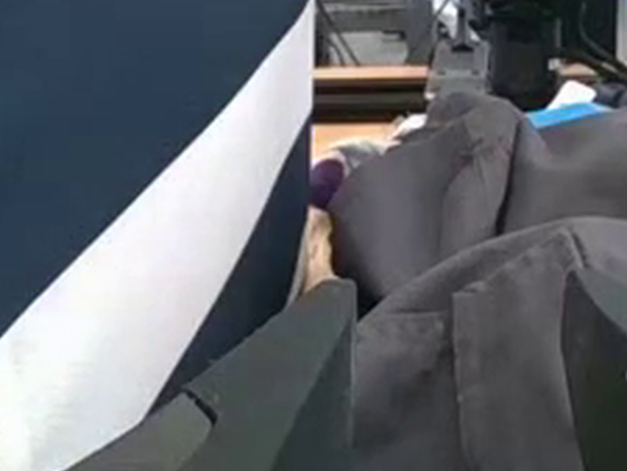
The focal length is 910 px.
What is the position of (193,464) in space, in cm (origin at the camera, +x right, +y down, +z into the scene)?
(-0.8, 1.5, 6.2)

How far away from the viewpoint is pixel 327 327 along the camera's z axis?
0.087m

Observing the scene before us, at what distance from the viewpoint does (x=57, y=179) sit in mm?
197

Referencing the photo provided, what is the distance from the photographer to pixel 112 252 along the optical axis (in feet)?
0.770

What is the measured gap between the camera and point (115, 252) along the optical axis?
237mm

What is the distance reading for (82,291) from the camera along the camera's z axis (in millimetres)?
219

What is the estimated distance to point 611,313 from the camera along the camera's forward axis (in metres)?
0.089

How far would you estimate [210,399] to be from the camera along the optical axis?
7.2 centimetres

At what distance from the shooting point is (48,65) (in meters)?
0.181

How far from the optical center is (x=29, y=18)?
0.170 m
